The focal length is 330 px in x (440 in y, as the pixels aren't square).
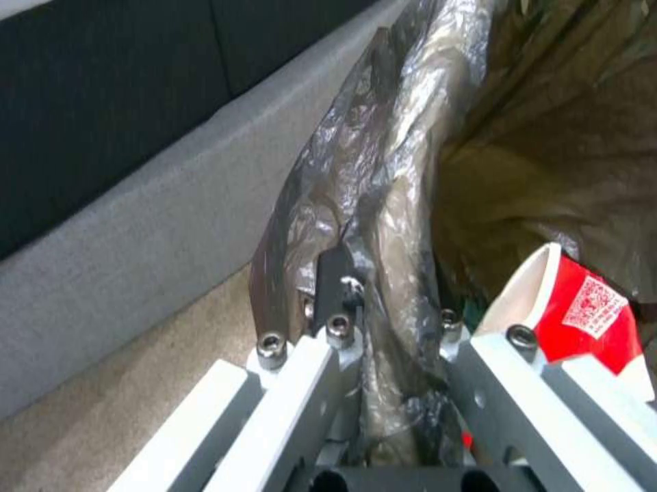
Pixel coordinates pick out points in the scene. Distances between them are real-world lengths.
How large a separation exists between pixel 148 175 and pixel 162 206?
1.28 inches

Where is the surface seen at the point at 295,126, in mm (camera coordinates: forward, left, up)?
(473, 45, 130)

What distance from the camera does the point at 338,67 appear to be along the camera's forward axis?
0.498 metres

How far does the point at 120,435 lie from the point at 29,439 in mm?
109

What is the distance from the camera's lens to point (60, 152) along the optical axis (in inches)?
11.75

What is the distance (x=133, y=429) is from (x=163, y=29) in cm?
36.6

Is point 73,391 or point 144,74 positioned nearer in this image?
point 144,74

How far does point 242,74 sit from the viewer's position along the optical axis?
40.9 centimetres

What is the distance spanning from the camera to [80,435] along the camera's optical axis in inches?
16.68

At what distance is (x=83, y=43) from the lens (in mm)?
276

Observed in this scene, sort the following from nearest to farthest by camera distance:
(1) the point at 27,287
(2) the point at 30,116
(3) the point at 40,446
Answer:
1. (2) the point at 30,116
2. (1) the point at 27,287
3. (3) the point at 40,446

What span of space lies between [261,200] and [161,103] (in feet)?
0.550

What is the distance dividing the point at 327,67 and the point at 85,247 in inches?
13.69

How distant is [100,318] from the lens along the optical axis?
418 mm

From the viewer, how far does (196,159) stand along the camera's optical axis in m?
0.387

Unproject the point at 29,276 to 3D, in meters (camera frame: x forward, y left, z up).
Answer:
(0.333, 0.302, -0.022)

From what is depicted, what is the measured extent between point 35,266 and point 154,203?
11.9 cm

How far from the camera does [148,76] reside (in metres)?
0.327

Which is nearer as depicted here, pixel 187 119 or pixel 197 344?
pixel 187 119

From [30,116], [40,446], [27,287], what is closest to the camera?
[30,116]

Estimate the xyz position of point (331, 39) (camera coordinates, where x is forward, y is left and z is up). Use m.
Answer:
(0.490, -0.005, 0.230)

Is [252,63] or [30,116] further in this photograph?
[252,63]

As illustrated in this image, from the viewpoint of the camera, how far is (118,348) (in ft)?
1.524
